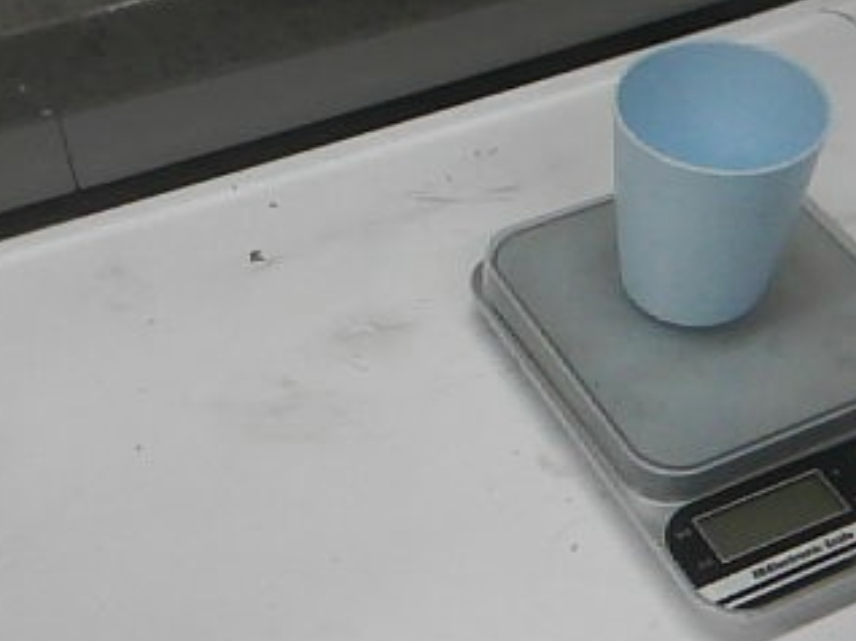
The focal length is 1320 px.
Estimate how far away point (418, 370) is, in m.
0.540
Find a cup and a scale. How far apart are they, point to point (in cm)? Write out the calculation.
Cup: pixel (722, 122), depth ≈ 49.0 cm
Scale: pixel (800, 456), depth ≈ 48.1 cm
Difference in the image plane ≈ 12.7 cm
Depth difference = 49.0 − 48.1 = 0.9 cm
Total distance = √(difference in the image plane² + depth difference²) = √(12.7² + 0.9²) = 12.7 cm
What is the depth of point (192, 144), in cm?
60.5
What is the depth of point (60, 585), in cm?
47.0
